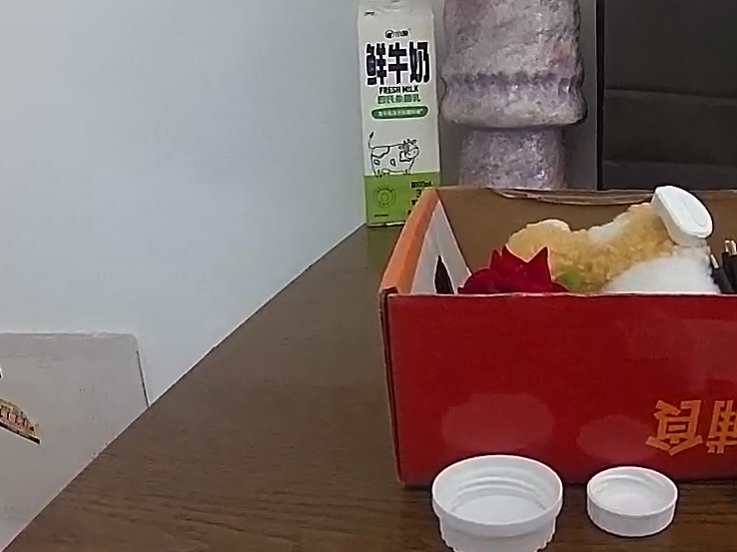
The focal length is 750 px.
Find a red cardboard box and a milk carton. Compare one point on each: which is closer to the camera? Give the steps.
Red cardboard box: at (584, 384), depth ≈ 24.0 cm
Milk carton: at (395, 15), depth ≈ 62.2 cm
Depths: 24.0 < 62.2
Closer: red cardboard box
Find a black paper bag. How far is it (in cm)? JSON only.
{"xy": [734, 6], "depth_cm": 56.7}
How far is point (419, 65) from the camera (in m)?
0.640
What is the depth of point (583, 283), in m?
0.311
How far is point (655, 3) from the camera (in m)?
0.577
